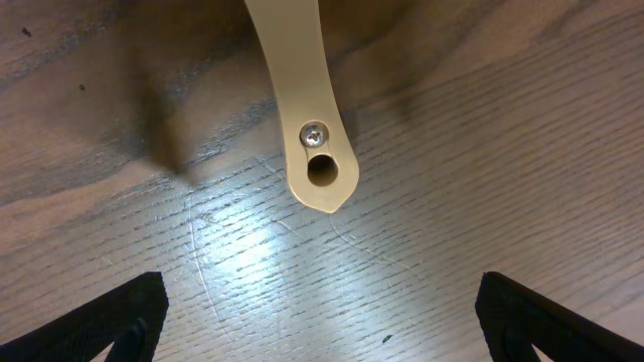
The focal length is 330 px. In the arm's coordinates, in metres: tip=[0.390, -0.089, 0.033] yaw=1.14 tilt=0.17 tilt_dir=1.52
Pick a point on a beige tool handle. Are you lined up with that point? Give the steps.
Beige tool handle: pixel (323, 171)
Spot straight below the gripper: (302, 226)
Error right in the image ≈ 0.007 m
Error up in the image ≈ 0.028 m
Image right, in the arm's axes = (cos(yaw), sin(yaw)) = (cos(1.14), sin(1.14)) = (0.418, 0.909)
Image up, in the arm's axes = (-sin(yaw), cos(yaw)) = (-0.909, 0.418)
Move = error right * image right + error up * image up = 0.007 * (0.418, 0.909) + 0.028 * (-0.909, 0.418) = (-0.023, 0.018) m
Goal = tip + move = (0.390, -0.089) + (-0.023, 0.018) = (0.367, -0.071) m
Distance to move = sqrt((-0.023)^2 + 0.018^2) = 0.029 m
Lined up (within 0.02 m)? 0.029 >= 0.02, so no
